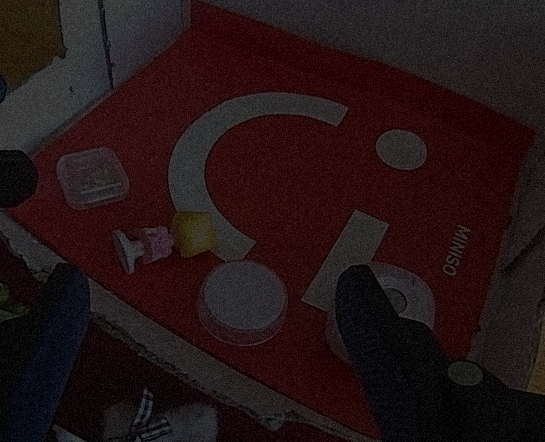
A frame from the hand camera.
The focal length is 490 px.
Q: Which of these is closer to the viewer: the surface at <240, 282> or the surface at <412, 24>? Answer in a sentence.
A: Of the surface at <240, 282> and the surface at <412, 24>, the lower depth value goes to the surface at <240, 282>.
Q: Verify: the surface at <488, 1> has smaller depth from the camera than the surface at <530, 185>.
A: yes
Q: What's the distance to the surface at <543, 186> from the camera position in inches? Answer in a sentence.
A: The depth of the surface at <543, 186> is 9.6 inches.
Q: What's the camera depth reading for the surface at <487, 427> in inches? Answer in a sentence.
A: The surface at <487, 427> lies at roughly 2.6 inches from the camera.
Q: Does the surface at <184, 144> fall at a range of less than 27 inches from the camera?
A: yes
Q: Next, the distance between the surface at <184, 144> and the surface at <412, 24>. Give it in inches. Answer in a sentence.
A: The 3D distance between the surface at <184, 144> and the surface at <412, 24> comes to 6.1 inches.
